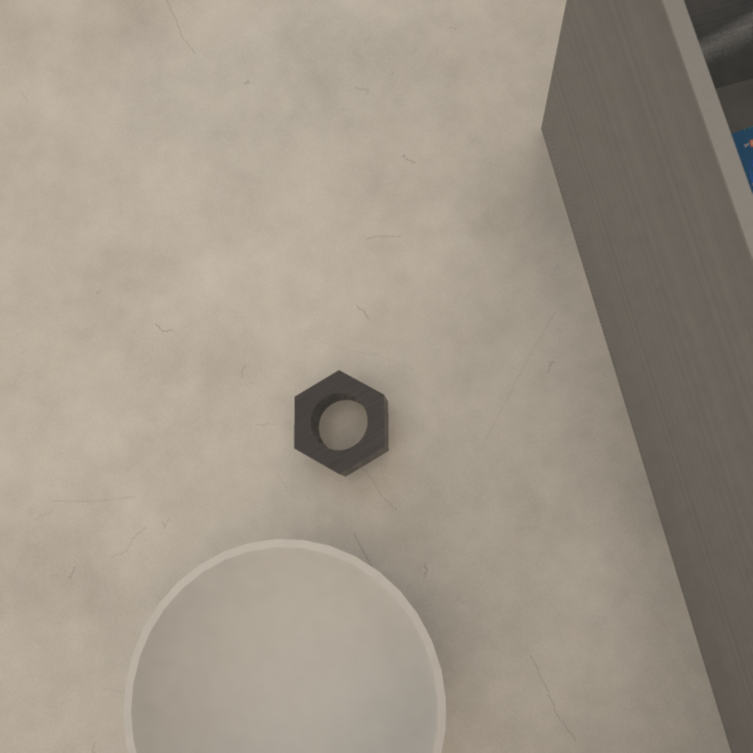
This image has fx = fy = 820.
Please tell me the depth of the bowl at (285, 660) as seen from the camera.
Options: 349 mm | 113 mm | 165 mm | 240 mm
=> 349 mm
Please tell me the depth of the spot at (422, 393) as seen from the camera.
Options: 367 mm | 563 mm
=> 367 mm
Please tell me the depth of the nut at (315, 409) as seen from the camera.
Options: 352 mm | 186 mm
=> 352 mm
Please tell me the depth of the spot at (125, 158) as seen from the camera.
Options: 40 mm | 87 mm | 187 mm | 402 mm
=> 402 mm
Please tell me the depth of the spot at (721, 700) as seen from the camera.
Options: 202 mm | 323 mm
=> 323 mm
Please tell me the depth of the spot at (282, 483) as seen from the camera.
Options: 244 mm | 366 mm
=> 366 mm
